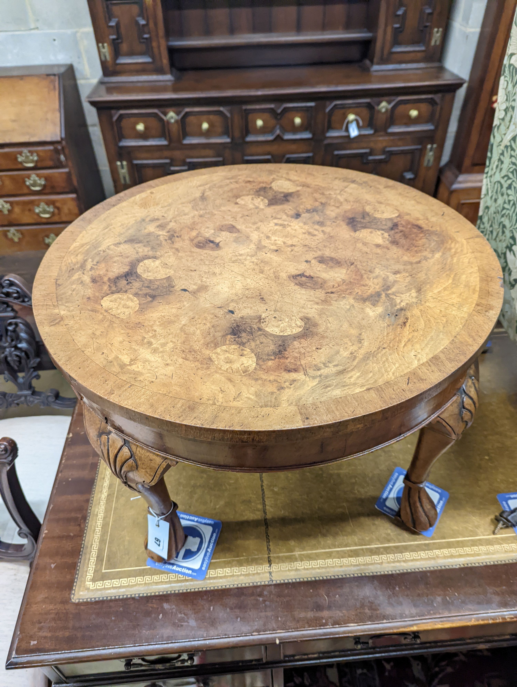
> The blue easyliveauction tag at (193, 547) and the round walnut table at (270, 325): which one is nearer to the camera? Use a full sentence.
For the blue easyliveauction tag at (193, 547) versus the round walnut table at (270, 325), closer to the camera is the round walnut table.
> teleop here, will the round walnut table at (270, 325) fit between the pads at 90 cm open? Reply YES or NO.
YES
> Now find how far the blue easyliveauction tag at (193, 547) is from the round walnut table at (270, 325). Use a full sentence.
The direct distance between the round walnut table at (270, 325) and the blue easyliveauction tag at (193, 547) works out to 18.3 in.
